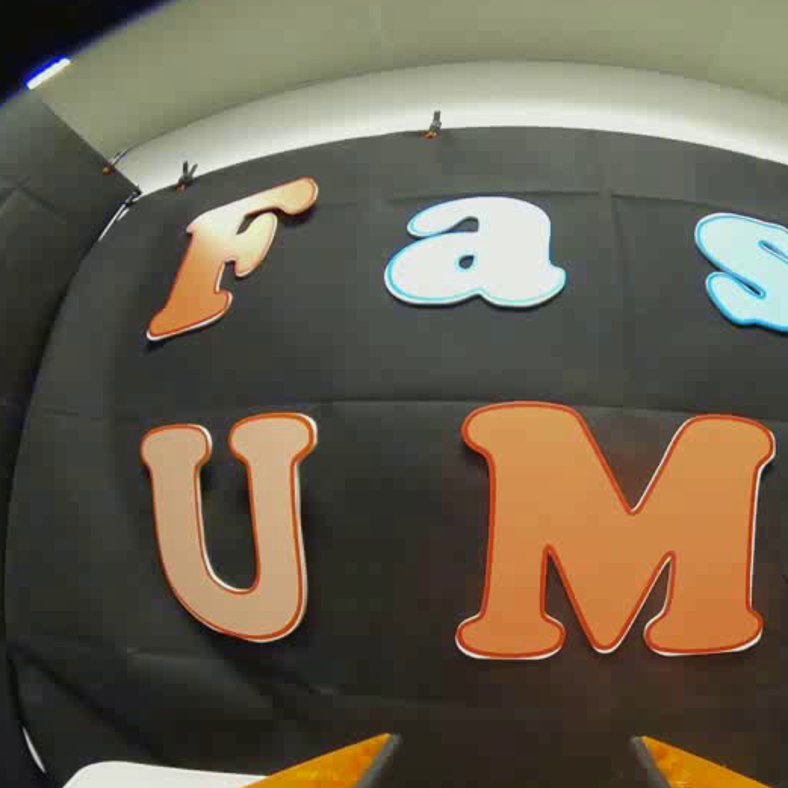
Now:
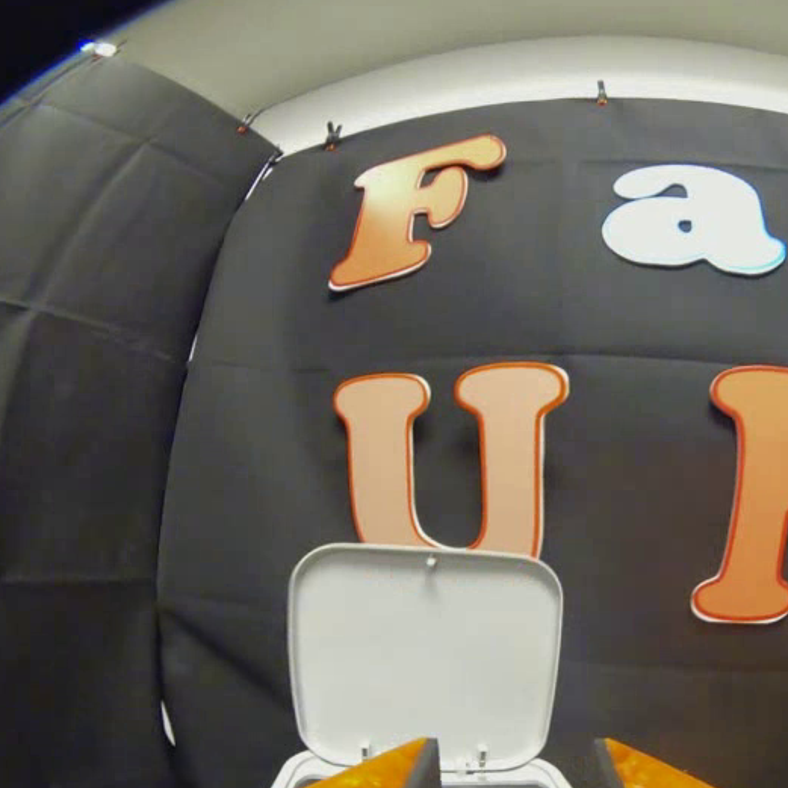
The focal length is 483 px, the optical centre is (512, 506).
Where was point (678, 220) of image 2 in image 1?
[461, 255]
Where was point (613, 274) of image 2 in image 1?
[390, 315]
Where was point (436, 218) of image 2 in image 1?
[241, 267]
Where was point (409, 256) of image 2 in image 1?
[213, 305]
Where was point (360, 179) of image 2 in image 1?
[192, 224]
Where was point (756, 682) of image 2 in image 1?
[538, 717]
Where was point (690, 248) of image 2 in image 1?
[466, 284]
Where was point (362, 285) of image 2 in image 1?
[173, 335]
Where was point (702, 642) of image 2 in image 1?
[482, 677]
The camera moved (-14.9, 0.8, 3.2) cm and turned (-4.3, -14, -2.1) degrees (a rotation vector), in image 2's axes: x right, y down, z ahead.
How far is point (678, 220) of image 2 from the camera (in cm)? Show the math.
Same point in image 1: (461, 255)
Lens distortion: too large to triangulate
Estimated depth ≈ 55.5 cm
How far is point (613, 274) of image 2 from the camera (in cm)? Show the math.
Same point in image 1: (390, 315)
Lens distortion: too large to triangulate
Estimated depth ≈ 57.9 cm
